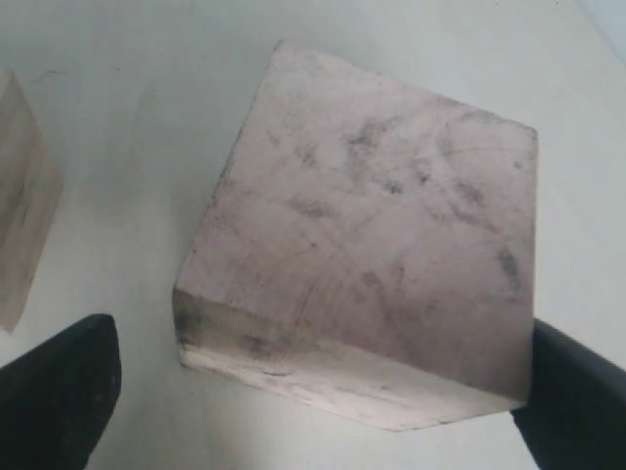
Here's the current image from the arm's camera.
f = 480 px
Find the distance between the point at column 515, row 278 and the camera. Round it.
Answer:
0.11 m.
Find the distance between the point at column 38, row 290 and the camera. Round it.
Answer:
0.16 m.
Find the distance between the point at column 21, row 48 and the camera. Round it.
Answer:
0.21 m.
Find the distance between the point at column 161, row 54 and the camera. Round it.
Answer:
0.22 m.
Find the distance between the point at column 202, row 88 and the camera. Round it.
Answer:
0.21 m.
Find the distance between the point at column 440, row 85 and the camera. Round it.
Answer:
0.24 m.
